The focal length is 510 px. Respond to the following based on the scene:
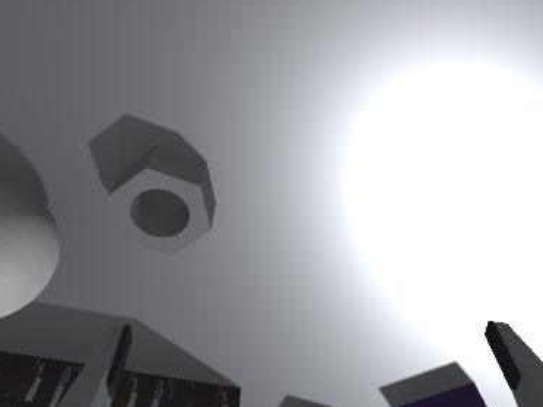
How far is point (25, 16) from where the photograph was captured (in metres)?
0.188

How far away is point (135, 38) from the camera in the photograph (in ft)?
0.631

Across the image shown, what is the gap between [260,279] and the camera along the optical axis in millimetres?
261

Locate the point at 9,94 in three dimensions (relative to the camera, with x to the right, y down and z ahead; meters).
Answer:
(-0.105, -0.045, 0.206)

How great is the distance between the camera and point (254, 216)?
0.785 ft

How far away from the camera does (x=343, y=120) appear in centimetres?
21.1

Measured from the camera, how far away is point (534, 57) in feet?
0.637

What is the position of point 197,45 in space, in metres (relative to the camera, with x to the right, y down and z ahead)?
(-0.028, -0.061, 0.194)

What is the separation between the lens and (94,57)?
19.7 cm

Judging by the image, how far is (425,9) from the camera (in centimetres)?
18.4

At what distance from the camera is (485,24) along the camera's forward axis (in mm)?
187
